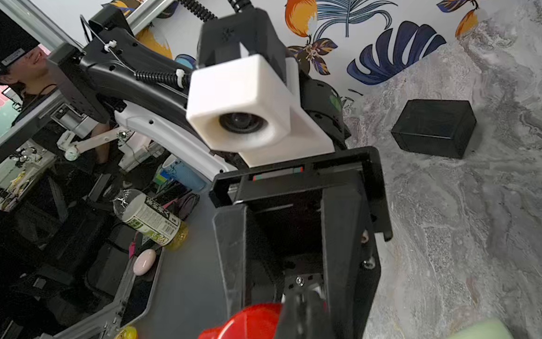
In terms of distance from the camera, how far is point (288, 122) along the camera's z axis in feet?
0.431

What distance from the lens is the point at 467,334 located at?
29.7cm

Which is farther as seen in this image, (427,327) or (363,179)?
(427,327)

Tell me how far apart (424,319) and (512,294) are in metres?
0.094

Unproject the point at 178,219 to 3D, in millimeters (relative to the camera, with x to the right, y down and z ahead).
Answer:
(-211, 102, 784)

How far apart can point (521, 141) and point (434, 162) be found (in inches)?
4.47

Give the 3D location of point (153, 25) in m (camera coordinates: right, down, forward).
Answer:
(-0.240, -0.282, 0.655)

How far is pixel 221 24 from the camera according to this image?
12.6 centimetres

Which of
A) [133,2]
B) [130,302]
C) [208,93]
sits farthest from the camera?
[130,302]

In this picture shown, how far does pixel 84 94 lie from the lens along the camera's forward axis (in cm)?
38.0

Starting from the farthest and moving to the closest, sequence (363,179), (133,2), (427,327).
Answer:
(133,2) → (427,327) → (363,179)

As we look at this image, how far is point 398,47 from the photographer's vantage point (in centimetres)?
67.3

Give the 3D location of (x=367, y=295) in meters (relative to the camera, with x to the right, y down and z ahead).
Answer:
(0.042, 0.049, 0.137)

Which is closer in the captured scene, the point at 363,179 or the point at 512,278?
the point at 363,179

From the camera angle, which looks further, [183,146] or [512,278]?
[183,146]

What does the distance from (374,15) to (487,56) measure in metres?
0.242

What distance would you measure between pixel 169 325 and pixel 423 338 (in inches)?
18.34

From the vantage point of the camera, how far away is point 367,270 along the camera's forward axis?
14.3cm

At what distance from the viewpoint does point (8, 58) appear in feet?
2.340

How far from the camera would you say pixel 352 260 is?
131 millimetres

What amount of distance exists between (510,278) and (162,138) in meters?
0.431

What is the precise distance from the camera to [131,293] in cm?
78.9

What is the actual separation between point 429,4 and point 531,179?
1.400 ft
